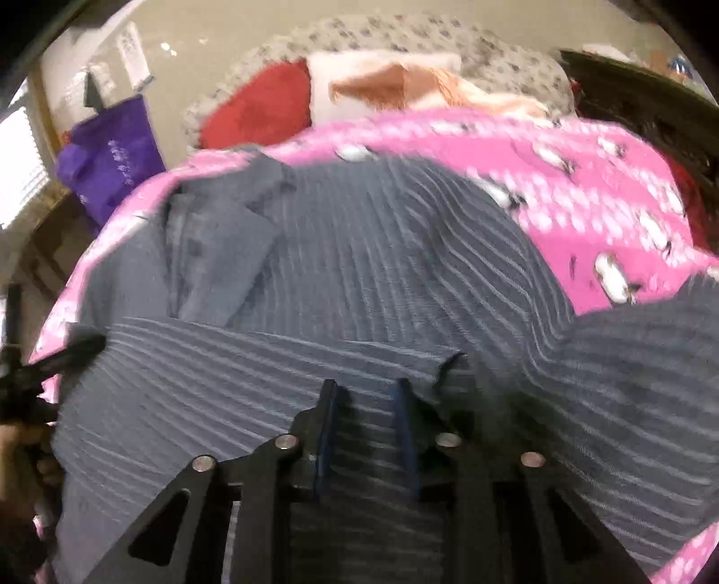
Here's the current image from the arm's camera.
depth reading for the surface at (x=364, y=111): 500 millimeters
sensor-to-surface at (x=525, y=157) distance: 187 millimeters
direct distance the surface at (x=364, y=111)–the surface at (x=546, y=141): 448 millimeters
farther from lens, the surface at (x=416, y=334) or the surface at (x=324, y=291): the surface at (x=324, y=291)
the surface at (x=546, y=141) camera distance: 202 millimeters
the surface at (x=361, y=283) camera range: 140 millimeters
camera range to the surface at (x=241, y=322): 160 millimeters
